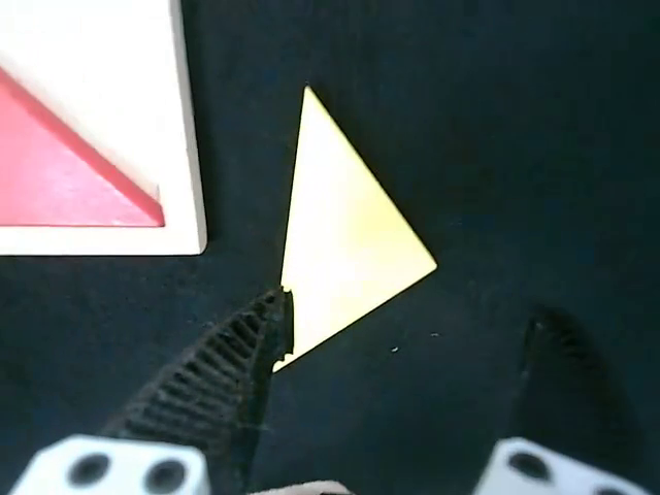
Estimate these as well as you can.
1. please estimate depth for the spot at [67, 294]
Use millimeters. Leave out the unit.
163
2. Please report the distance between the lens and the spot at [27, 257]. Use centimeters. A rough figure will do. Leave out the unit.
16
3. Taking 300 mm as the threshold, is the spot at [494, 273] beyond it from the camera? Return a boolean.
false
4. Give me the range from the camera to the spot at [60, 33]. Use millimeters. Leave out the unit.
133
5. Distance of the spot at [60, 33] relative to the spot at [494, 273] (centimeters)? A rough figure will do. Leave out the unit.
15
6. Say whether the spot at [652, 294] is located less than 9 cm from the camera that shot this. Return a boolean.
false
